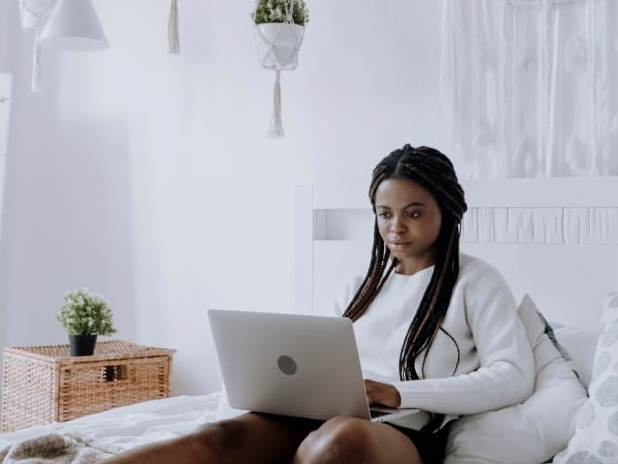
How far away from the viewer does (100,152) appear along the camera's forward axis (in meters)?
3.42

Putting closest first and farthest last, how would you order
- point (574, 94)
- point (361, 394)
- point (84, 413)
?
point (361, 394), point (574, 94), point (84, 413)

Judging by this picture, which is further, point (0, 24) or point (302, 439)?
point (0, 24)

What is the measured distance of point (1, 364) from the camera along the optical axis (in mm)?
3380

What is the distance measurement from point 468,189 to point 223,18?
112 centimetres

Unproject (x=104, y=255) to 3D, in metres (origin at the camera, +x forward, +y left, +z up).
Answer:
(3.41, 0.74, -0.08)

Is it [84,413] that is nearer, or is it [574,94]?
[574,94]

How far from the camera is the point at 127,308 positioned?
335 centimetres

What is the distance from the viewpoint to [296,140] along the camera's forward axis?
9.61ft

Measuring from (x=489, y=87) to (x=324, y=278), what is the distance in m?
0.69

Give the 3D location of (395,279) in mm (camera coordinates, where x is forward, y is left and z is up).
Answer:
(2050, -187, -102)

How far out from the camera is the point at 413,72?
8.77 feet

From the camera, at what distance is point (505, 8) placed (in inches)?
97.1

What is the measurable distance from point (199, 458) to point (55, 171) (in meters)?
2.23

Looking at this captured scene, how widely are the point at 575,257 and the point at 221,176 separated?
127cm

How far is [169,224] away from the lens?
10.6 ft

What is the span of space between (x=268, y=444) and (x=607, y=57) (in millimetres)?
1310

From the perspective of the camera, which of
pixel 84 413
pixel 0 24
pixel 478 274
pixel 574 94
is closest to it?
pixel 478 274

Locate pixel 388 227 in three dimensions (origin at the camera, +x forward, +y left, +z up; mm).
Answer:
(2022, -169, 10)

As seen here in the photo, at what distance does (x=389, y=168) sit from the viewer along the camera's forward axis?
6.74 ft

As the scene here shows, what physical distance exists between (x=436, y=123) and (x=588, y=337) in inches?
31.7

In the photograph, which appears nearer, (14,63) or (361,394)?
(361,394)

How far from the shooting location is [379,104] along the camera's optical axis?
9.02 feet
